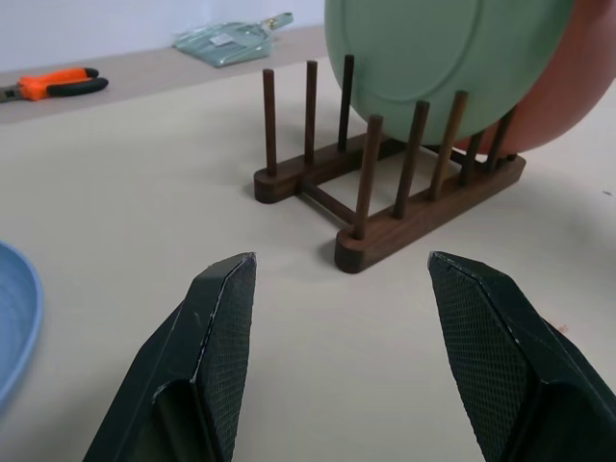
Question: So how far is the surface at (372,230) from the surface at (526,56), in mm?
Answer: Best guess: 128 mm.

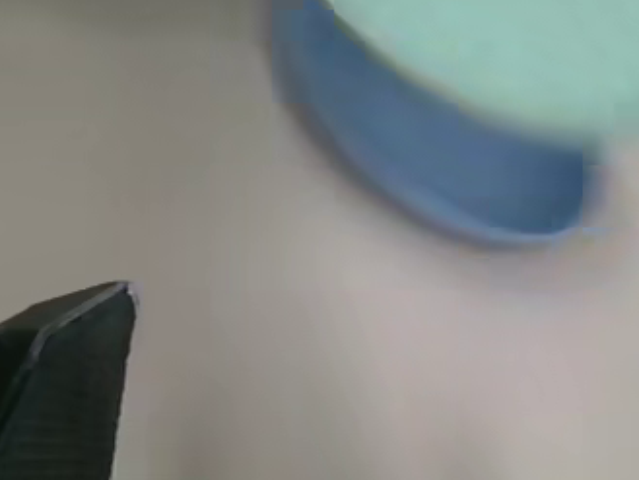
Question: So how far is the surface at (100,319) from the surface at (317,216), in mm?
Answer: Best guess: 208 mm.

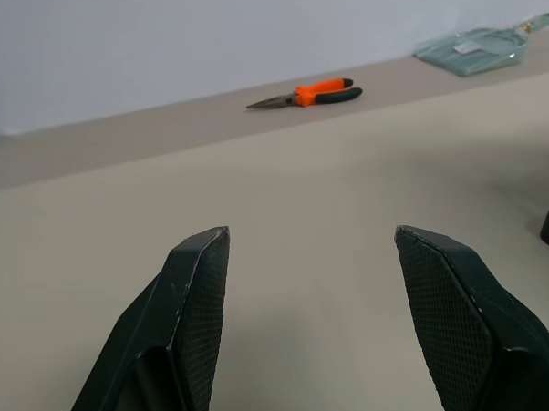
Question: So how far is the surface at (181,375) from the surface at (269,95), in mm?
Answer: Best guess: 531 mm.

